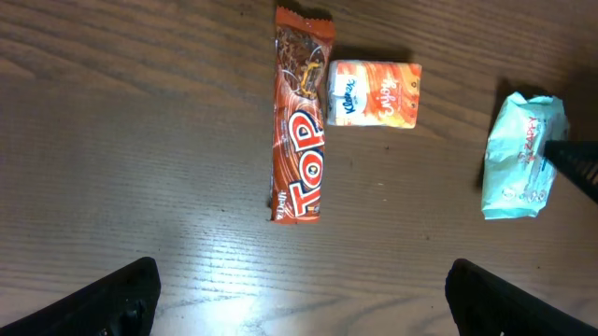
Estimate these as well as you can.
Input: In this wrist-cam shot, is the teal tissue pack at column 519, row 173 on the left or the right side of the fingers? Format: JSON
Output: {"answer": "right"}
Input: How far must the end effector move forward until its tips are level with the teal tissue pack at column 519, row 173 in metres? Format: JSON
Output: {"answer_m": 0.197}
